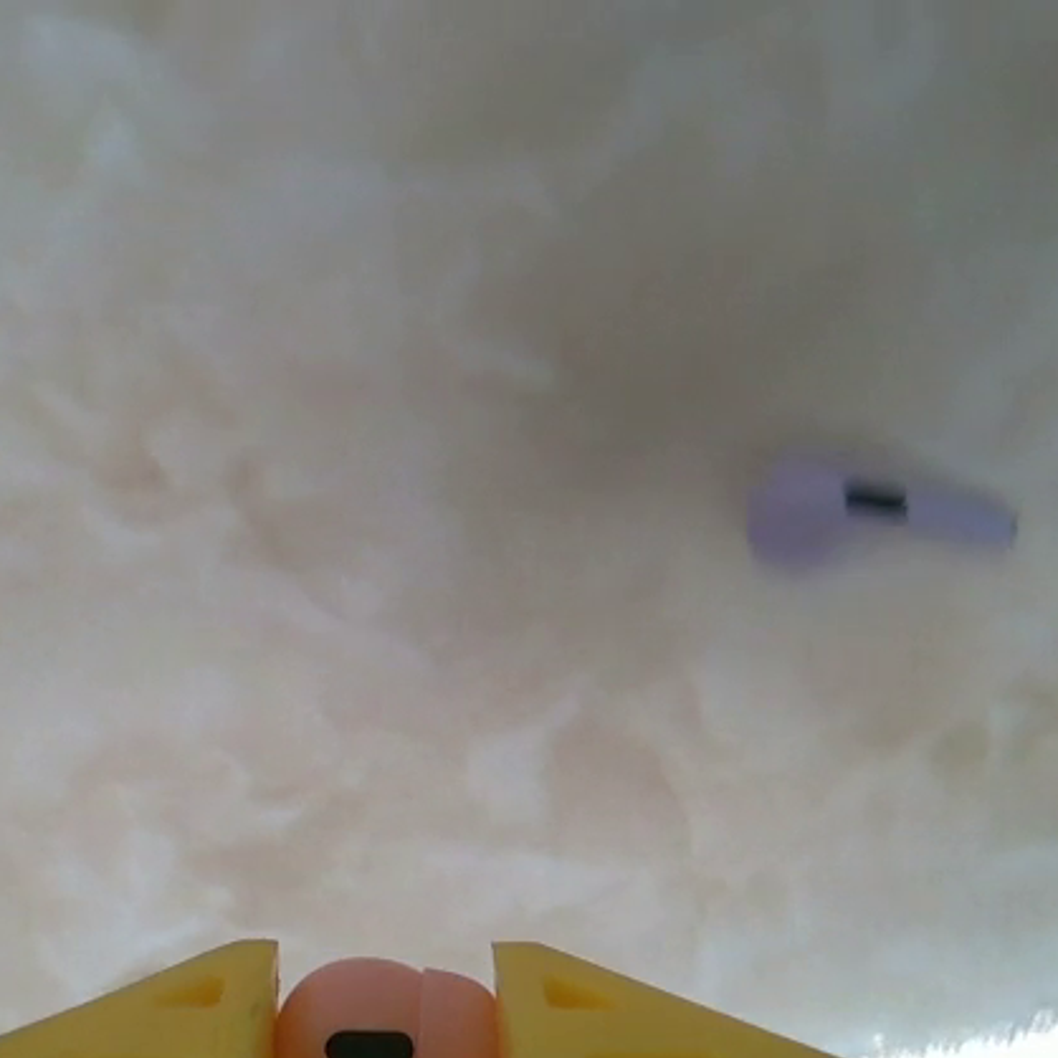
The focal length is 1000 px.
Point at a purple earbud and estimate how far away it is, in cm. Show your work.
Pixel: (877, 515)
Endpoints: (749, 518), (980, 495)
Size in the image = sqrt((980 - 749)^2 + (518 - 495)^2) = 232 px
True size ≈ 3.0 cm
Depth = focal length * true size / size in the image = 1000 * 3.0 / 232 = 12.9 cm
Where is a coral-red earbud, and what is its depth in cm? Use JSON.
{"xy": [378, 1046], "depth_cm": 8.1}
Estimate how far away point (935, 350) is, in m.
0.133
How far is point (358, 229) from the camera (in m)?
0.158
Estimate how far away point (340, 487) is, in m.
0.164
